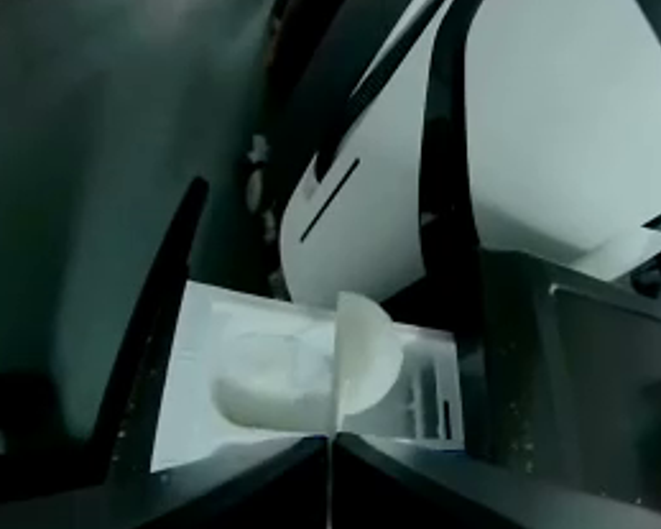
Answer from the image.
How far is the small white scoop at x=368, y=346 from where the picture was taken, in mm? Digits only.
133

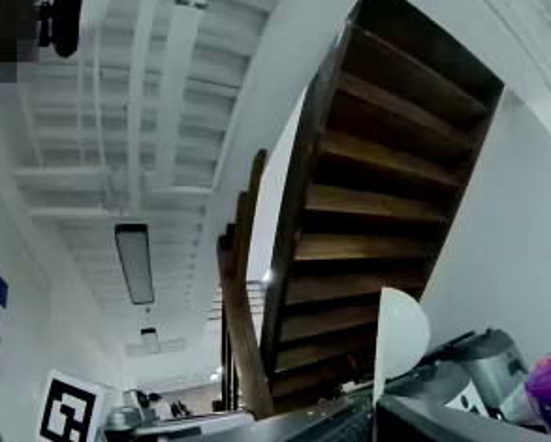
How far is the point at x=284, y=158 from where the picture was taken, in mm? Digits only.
1716

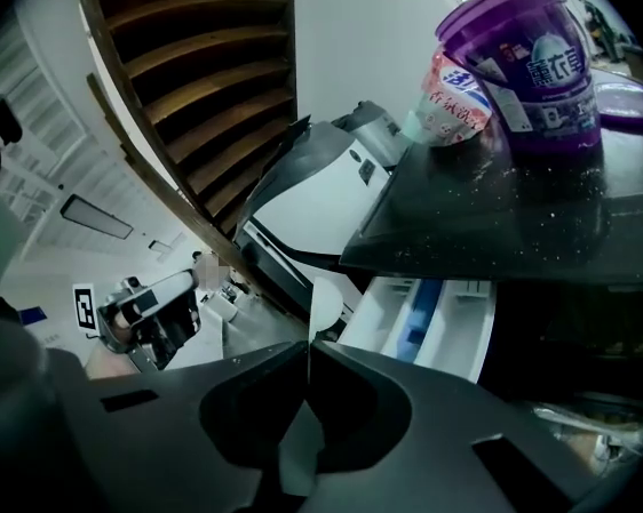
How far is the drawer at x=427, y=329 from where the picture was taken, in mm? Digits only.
164

